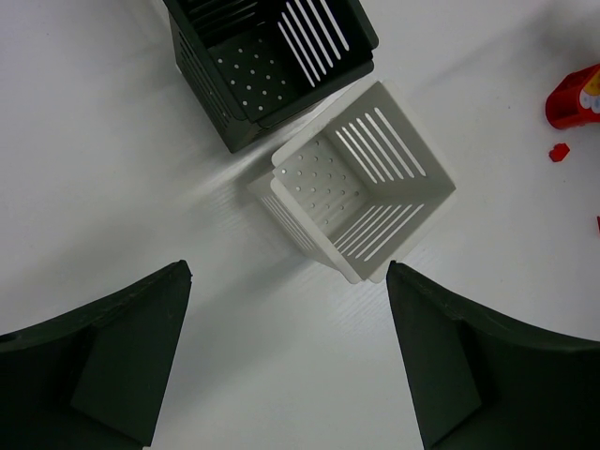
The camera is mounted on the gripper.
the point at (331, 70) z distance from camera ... 23.1 cm
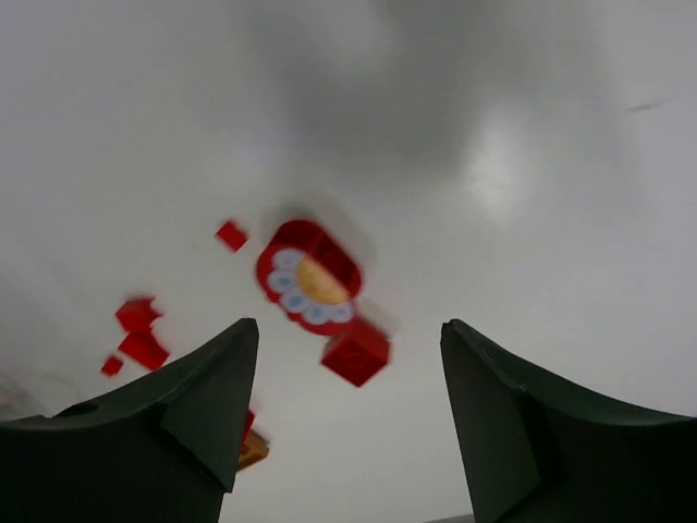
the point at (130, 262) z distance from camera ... 27.4 cm
